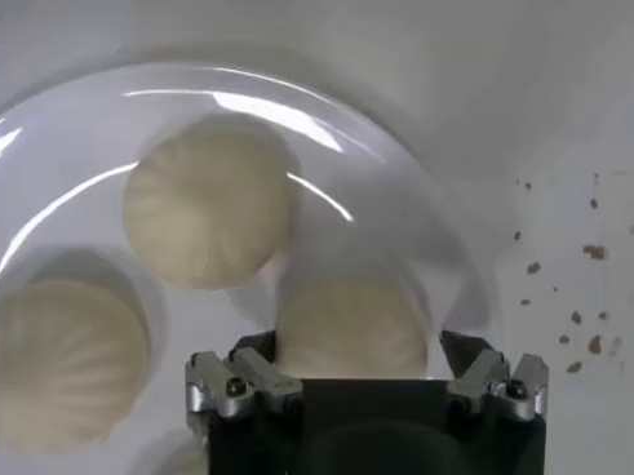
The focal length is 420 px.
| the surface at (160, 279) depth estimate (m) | 0.24 |
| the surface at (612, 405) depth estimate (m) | 0.25 |
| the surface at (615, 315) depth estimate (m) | 0.25 |
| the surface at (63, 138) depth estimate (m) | 0.22 |
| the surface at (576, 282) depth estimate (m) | 0.25 |
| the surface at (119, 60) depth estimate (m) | 0.24 |
